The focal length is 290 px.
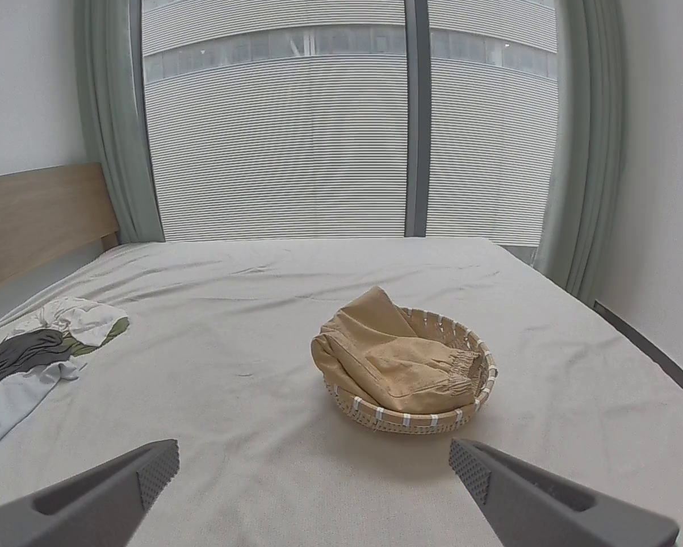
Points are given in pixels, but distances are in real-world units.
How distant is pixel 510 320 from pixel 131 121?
174.0 centimetres

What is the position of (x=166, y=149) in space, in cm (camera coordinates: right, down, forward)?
(-91.6, -68.2, 135.2)

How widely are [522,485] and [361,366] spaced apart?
319mm

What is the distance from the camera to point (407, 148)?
55.59 inches

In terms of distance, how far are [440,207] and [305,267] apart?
2.610 feet

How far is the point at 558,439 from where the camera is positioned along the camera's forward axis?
1.094 feet

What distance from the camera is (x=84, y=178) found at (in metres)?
1.104

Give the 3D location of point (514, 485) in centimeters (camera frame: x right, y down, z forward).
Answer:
(4.6, 5.3, 5.9)

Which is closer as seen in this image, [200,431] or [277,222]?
[200,431]

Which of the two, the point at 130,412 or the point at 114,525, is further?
the point at 130,412

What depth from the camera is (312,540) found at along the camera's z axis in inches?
9.28

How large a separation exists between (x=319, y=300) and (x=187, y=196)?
1.134m

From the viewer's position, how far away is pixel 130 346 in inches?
21.67

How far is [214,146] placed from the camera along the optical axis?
136.8cm

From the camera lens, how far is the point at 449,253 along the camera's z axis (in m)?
1.179

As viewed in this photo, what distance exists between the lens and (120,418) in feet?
1.215

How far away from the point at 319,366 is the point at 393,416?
11.4 centimetres

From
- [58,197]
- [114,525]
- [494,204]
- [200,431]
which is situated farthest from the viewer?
[494,204]

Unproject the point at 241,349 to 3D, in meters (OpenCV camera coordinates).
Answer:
(-0.202, 0.152, 0.561)

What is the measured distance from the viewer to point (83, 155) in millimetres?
1159

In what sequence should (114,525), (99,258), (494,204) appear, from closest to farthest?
(114,525)
(99,258)
(494,204)

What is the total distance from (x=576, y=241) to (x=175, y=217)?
214.2 centimetres

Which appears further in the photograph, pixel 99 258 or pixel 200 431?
pixel 99 258
